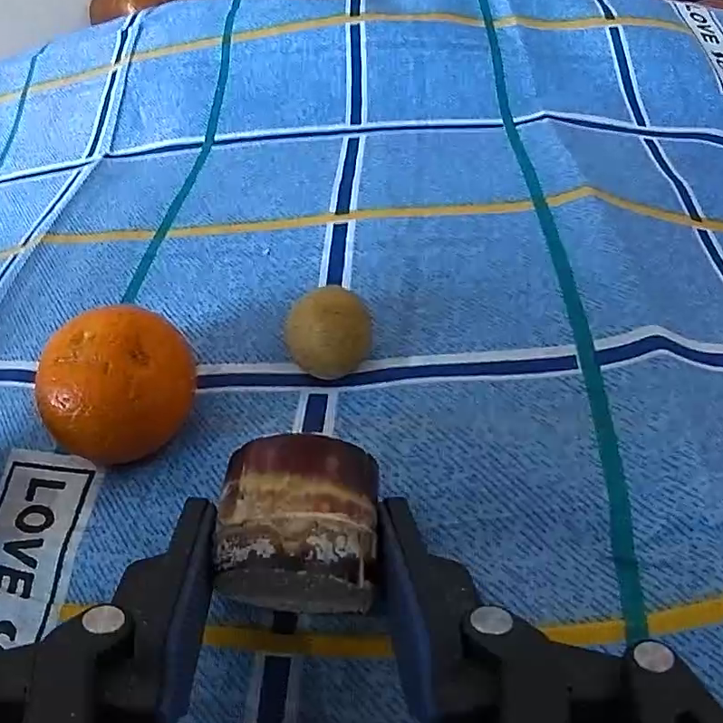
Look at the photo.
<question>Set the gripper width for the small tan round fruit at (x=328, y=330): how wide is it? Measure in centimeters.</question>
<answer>2.6 cm</answer>
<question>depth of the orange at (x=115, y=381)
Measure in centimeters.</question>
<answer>13.6 cm</answer>
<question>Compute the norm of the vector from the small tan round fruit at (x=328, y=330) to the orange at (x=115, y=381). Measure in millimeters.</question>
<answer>58 mm</answer>
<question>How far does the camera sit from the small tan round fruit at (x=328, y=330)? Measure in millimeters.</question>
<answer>151 mm</answer>
